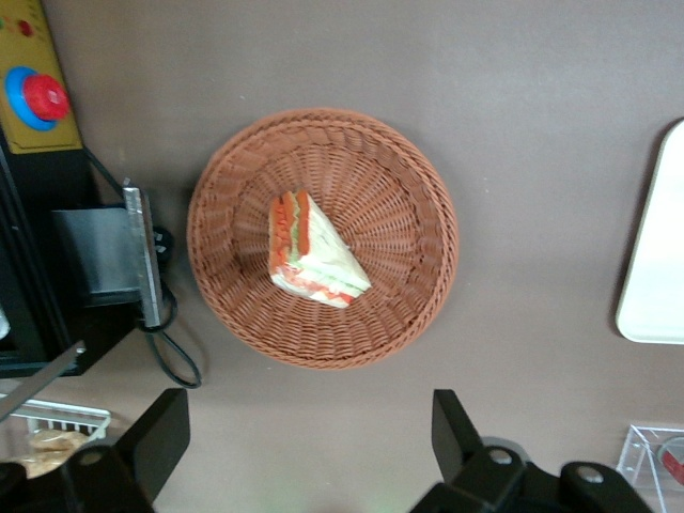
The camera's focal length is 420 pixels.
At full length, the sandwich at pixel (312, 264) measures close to 5.3in.
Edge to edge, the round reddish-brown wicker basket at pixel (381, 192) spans 11.4in.
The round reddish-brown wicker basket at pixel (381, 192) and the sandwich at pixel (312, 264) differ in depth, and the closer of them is the sandwich.
